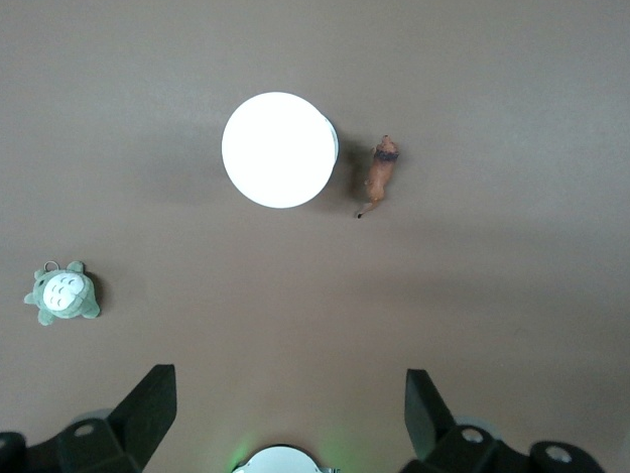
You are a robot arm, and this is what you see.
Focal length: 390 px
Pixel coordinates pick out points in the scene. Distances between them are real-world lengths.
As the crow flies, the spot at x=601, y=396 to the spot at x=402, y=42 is 27.5 in.
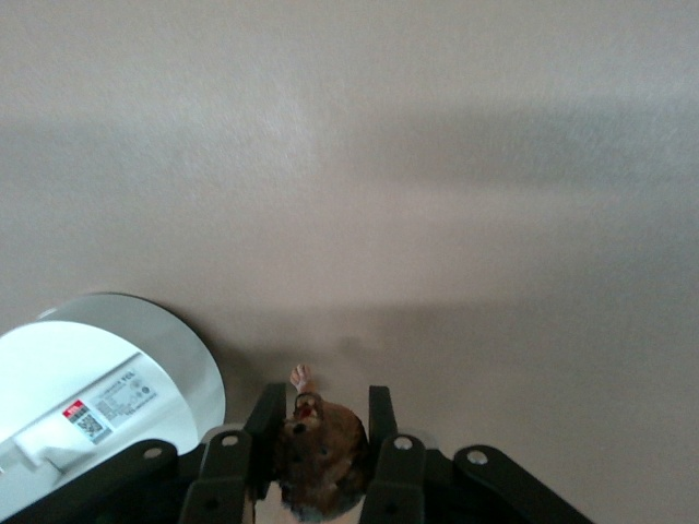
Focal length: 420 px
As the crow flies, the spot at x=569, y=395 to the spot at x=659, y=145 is 5.0 in.
